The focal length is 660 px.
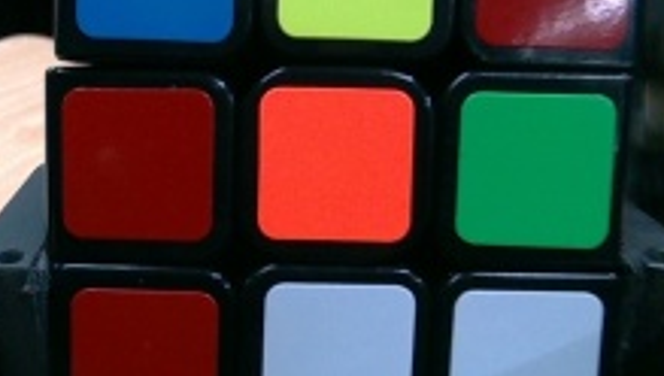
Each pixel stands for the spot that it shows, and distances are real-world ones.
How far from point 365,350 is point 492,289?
0.052ft

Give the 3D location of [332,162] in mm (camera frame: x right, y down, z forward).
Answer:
(0, -3, 73)

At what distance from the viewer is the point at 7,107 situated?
0.50 m

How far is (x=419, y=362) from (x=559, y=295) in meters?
0.02

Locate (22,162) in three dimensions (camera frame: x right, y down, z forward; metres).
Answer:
(-0.211, -0.018, 0.424)

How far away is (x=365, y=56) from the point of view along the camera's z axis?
7.1 cm

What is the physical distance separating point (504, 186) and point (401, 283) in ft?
0.05

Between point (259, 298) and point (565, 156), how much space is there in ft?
0.12

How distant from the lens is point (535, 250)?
0.254 feet

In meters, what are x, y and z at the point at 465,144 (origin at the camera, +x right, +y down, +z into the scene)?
(0.014, -0.005, 0.075)

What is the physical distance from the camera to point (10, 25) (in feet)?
4.77

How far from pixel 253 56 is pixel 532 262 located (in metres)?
0.04

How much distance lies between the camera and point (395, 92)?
72 mm

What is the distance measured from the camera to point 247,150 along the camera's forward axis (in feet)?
0.24

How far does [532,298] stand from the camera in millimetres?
78

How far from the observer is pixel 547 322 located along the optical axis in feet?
0.26

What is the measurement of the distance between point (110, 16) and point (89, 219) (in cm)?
2.3

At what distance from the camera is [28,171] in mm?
417
